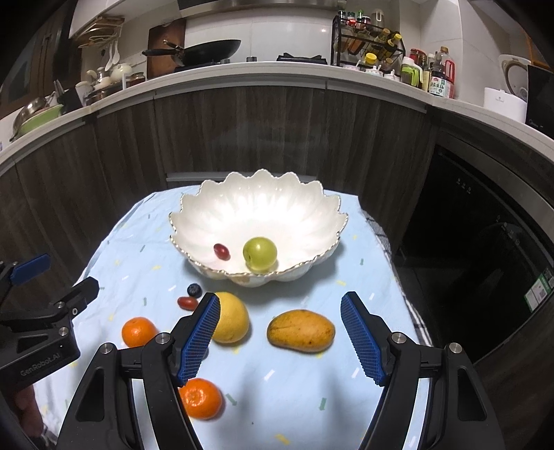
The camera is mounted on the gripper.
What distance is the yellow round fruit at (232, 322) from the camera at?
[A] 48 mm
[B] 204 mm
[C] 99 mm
B
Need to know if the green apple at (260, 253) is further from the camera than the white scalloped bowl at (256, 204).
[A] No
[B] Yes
A
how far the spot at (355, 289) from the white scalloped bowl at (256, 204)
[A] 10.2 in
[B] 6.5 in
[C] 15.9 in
A
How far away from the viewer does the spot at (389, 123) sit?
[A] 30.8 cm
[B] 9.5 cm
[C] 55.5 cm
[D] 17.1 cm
C
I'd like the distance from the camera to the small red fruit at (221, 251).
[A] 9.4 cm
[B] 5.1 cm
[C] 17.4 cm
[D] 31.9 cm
D
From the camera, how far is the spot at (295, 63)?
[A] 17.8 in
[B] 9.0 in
A
